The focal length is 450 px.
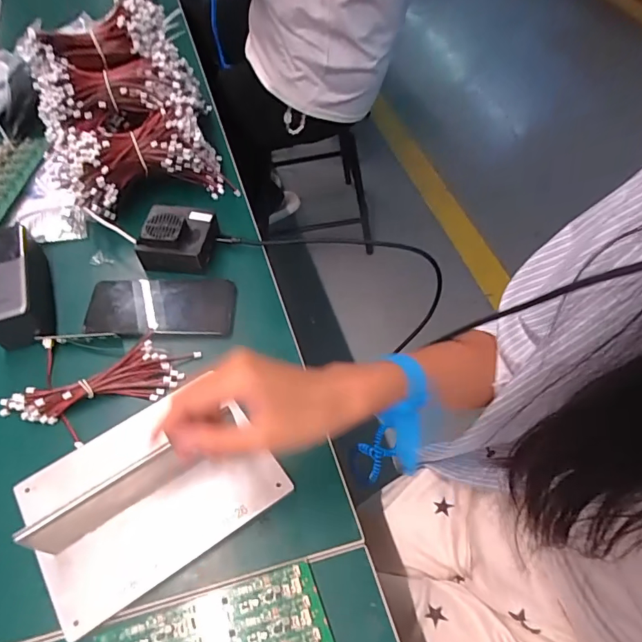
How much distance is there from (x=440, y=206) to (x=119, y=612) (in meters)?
1.622

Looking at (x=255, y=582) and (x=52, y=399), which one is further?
(x=52, y=399)

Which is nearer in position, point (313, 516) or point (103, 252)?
point (313, 516)

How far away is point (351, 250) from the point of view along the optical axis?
4.475 feet

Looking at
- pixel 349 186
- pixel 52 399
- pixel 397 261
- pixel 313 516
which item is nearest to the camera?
pixel 313 516

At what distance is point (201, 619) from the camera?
0.996ft

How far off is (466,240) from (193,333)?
1.456 m

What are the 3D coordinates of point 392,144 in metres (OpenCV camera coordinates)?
(0.232, -0.592, 1.662)

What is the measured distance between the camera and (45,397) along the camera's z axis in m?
0.392

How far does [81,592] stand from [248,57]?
3.356 ft

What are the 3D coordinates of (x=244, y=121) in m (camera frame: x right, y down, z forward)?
(-0.172, -0.417, 1.008)

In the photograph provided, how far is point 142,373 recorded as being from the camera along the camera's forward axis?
42.1cm

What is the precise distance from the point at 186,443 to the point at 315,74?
89.2 cm

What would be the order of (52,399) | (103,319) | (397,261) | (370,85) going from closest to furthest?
(52,399), (103,319), (370,85), (397,261)

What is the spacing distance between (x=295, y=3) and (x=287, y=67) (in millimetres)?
101

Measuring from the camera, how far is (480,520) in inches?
17.43

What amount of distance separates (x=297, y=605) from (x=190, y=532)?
10.1 cm

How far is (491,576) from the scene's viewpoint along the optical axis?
418 mm

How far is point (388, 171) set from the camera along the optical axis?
63.64 inches

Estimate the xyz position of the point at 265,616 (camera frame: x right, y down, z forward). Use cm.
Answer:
(-4.2, 21.8, 30.5)

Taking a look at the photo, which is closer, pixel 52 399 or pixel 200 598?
pixel 200 598

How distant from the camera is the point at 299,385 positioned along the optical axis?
0.276m

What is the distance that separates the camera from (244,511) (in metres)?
0.347
